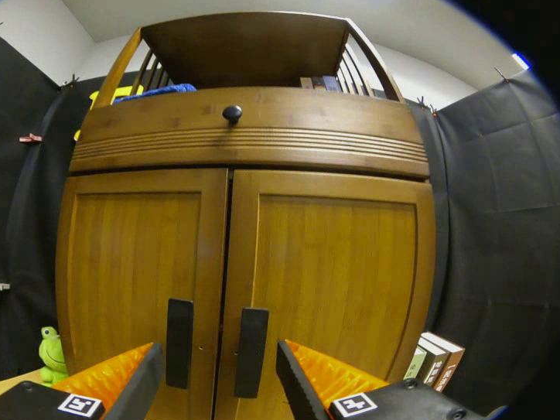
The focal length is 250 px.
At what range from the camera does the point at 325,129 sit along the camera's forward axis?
1.081 ft

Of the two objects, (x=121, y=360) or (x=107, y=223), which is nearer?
(x=121, y=360)

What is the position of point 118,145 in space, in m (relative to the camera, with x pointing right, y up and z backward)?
(-0.239, 0.121, -0.312)

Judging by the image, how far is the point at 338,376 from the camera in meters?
0.10

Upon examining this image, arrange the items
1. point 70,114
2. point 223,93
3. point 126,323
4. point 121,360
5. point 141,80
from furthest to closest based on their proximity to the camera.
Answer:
point 70,114 → point 141,80 → point 223,93 → point 126,323 → point 121,360

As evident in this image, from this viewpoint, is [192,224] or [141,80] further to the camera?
[141,80]

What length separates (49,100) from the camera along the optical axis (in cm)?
70.2

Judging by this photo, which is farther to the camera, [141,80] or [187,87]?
[141,80]

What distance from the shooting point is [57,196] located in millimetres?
658

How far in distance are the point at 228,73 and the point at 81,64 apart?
1625 mm

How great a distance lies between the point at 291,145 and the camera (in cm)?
32.0

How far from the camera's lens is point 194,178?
0.30 m

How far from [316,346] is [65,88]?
5.100 feet

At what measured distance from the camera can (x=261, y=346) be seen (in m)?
0.23

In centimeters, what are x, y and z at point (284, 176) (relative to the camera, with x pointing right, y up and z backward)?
(0.6, 4.7, -30.7)

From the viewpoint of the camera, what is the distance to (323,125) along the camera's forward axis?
0.33m

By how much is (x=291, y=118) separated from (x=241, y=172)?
0.389 ft

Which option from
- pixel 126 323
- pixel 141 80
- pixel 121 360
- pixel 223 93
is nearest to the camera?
pixel 121 360

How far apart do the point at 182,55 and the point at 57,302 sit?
2.817 feet

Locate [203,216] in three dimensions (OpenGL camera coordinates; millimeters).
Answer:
(-94, -9, -296)

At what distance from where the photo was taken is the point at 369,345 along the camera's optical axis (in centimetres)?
26.9

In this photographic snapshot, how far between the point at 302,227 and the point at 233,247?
8.7 centimetres

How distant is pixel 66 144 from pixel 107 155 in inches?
29.34
